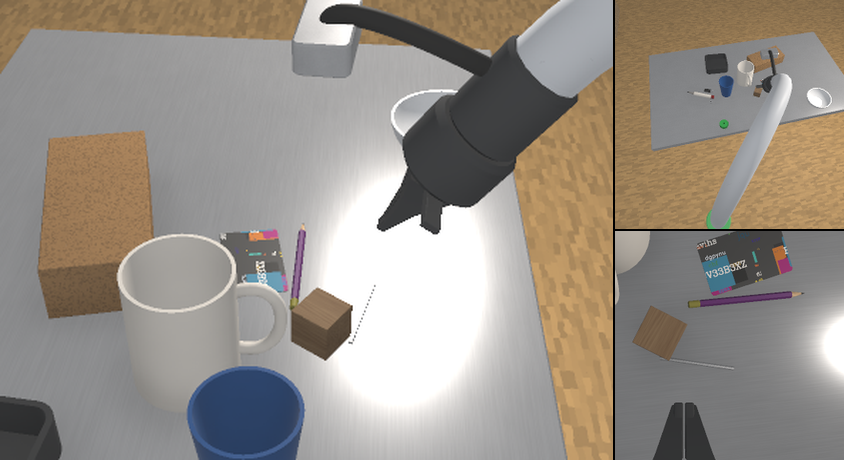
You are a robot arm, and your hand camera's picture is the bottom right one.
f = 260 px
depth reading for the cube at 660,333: 8 inches
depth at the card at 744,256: 10 inches
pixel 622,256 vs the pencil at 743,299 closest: pixel 622,256
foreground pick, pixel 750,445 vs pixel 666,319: pixel 666,319
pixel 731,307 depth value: 10 inches
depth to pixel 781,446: 11 inches
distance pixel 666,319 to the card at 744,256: 4 inches
